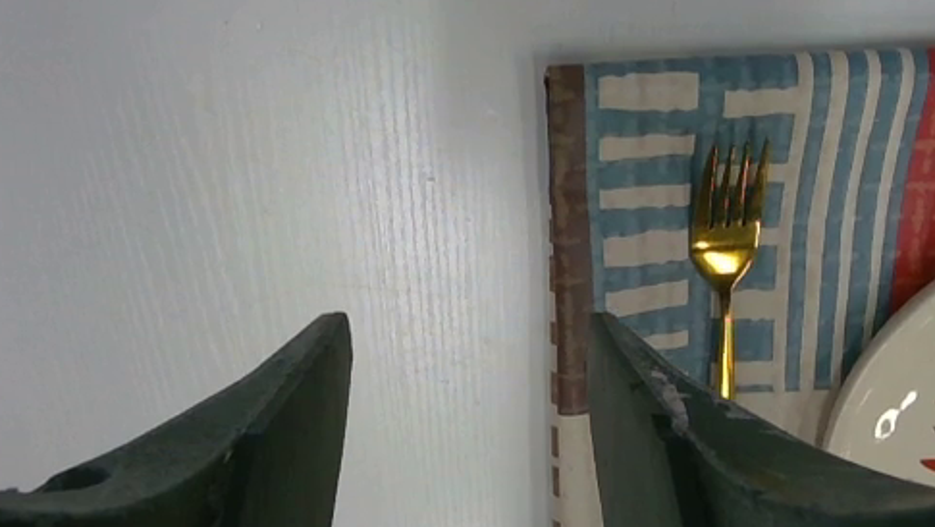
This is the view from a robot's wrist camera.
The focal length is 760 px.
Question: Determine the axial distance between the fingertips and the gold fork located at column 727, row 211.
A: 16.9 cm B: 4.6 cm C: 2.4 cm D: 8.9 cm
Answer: D

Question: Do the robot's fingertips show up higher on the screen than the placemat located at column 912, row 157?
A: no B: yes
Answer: A

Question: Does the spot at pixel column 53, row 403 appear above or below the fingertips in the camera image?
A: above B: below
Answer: B

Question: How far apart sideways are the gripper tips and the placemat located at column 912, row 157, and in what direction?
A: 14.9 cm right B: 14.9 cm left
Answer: A

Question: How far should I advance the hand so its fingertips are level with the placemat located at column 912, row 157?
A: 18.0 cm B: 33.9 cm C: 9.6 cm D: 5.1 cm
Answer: C

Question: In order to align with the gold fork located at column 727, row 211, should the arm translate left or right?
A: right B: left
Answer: A

